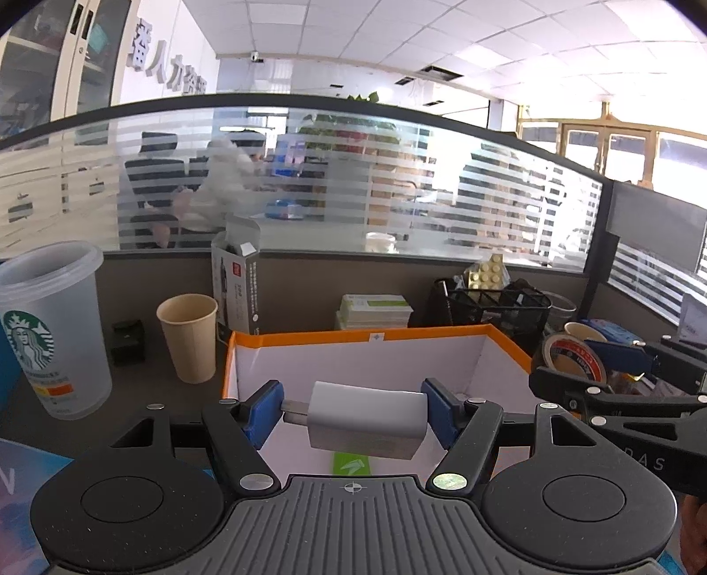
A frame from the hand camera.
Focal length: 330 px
**Question:** Is the dark desk seen at (145, 379) nearer the camera than pixel (583, 505), or is it the reverse?
**Answer:** pixel (583, 505)

**Question:** Say how far the orange-rimmed box seen at (376, 339) is from the dark desk seen at (145, 379). Measure in millimeters.
**Answer:** 297

**Question:** Pixel (305, 36) is how far from pixel (475, 90) in millimeters?
**Answer:** 2840

**Question:** Distance from pixel (583, 505) to pixel (251, 184) in millimeters?
**Answer:** 447

**Question:** If you measured from the camera, would the orange-rimmed box seen at (376, 339) or pixel (384, 64) be closer?
**Answer:** orange-rimmed box seen at (376, 339)

**Question:** What's the range from the camera to pixel (553, 198) in millimeters?
**Answer:** 497

